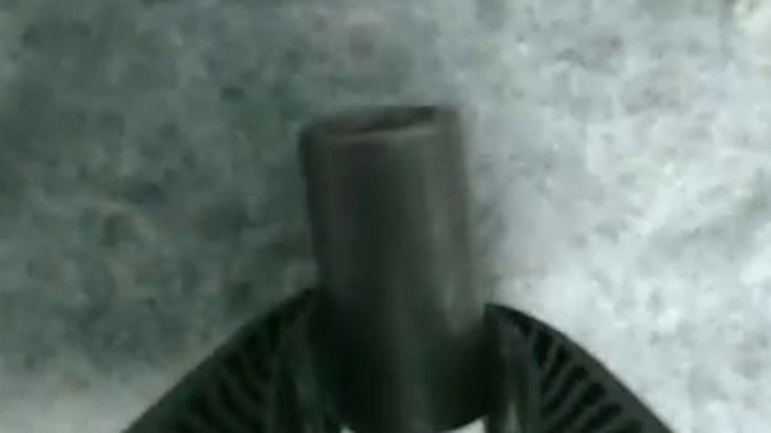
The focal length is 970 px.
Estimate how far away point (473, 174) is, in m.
0.126
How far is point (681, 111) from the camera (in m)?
0.127
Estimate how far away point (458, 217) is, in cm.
10.7
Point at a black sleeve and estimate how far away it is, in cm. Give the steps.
Pixel: (390, 252)
Opposite edges: (318, 281), (477, 261)
Apparent size = sqrt((477 - 318)^2 + (281 - 261)^2) = 160 px
Actual size: about 1.8 cm
Distance = focal length * actual size / apparent size = 970 * 1.8 / 160 = 10.9 cm
